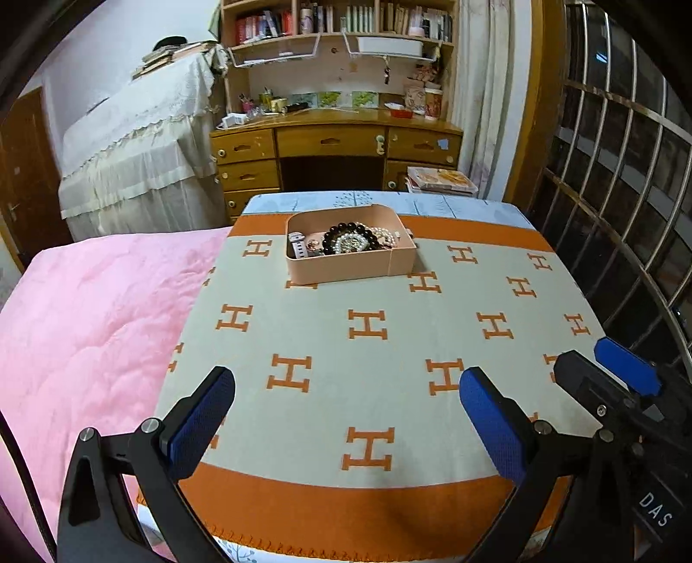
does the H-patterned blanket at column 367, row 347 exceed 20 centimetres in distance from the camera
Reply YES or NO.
YES

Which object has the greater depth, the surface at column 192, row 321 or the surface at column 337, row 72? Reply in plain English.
Probably the surface at column 337, row 72.

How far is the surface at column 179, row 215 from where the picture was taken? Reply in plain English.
120.8 centimetres from the camera.

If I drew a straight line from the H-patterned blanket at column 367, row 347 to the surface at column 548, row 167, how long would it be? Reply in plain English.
Roughly 101.6 centimetres in a straight line.

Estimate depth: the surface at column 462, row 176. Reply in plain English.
It's 94.0 centimetres away.

